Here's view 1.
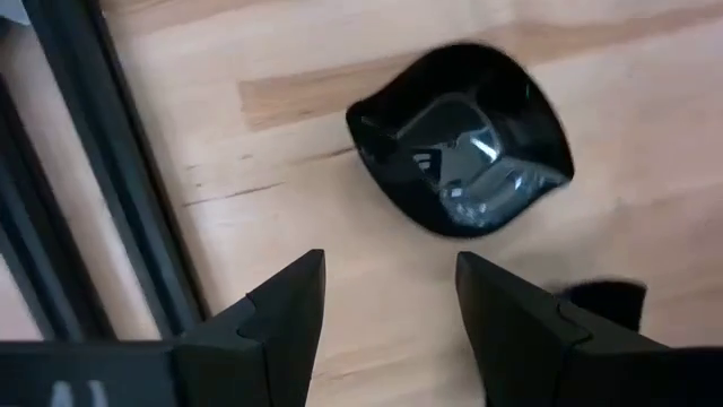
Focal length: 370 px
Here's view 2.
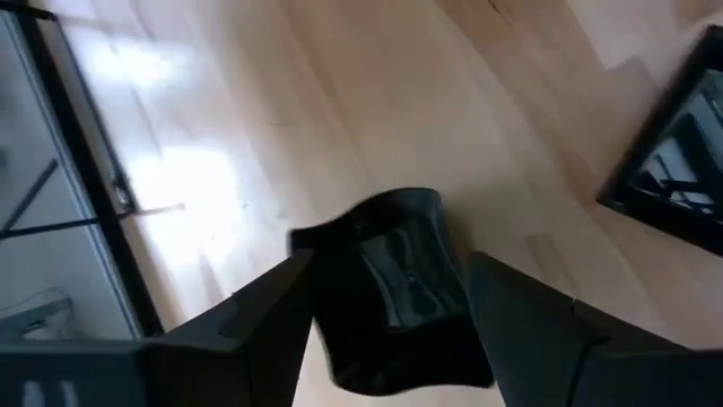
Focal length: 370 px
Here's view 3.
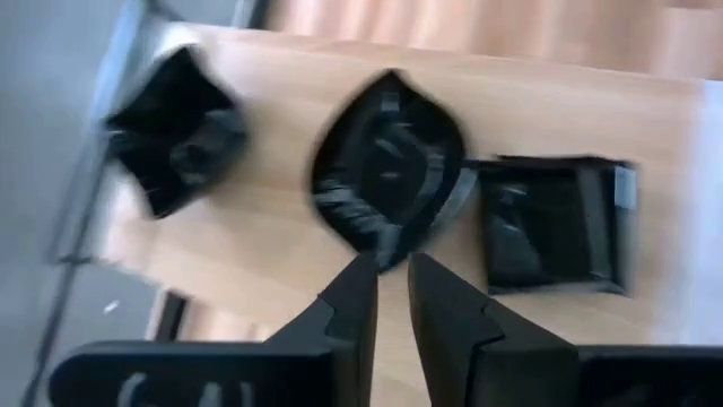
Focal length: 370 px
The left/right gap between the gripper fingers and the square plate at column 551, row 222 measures 0.080m to the right.
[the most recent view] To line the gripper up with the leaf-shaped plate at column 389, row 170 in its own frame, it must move 0.002m up.
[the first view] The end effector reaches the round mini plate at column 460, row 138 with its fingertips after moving 0.040m to the right, 0.024m up and 0.096m forward.
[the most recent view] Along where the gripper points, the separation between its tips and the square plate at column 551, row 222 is 0.066m.
